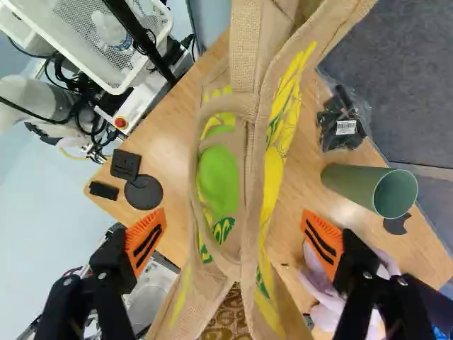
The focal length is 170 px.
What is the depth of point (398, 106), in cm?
34.5
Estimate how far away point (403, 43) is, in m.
0.253
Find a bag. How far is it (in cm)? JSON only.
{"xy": [250, 100], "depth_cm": 13.1}
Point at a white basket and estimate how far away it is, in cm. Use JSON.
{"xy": [61, 21], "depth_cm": 41.7}
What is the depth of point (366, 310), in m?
0.085
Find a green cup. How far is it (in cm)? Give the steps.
Position in the image: (384, 190)
Edges: (367, 208), (370, 167)
Size in pixels = sqrt((370 - 367)**2 + (208 - 167)**2) = 41 px
Real size ~ 7.9 cm
Distance from the camera = focal length * real size / size in pixels = 170 * 7.9 / 41 = 32.8 cm
